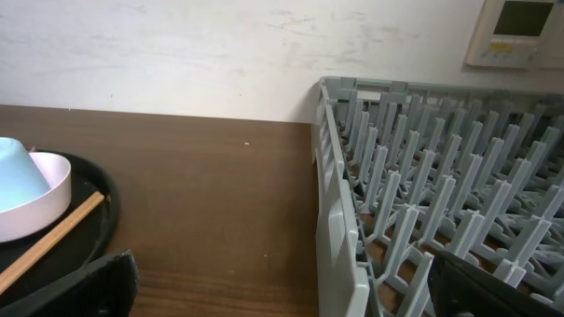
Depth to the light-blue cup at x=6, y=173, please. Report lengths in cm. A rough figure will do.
29 cm
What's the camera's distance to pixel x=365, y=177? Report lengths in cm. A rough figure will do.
43 cm
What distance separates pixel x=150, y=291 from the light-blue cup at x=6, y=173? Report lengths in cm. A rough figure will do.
19 cm
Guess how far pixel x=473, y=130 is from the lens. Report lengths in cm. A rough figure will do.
45 cm
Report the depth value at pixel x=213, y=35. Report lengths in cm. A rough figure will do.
54 cm
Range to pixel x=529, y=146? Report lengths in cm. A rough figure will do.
54 cm
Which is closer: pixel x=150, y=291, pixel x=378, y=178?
pixel x=150, y=291
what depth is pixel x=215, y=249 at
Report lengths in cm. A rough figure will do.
32 cm
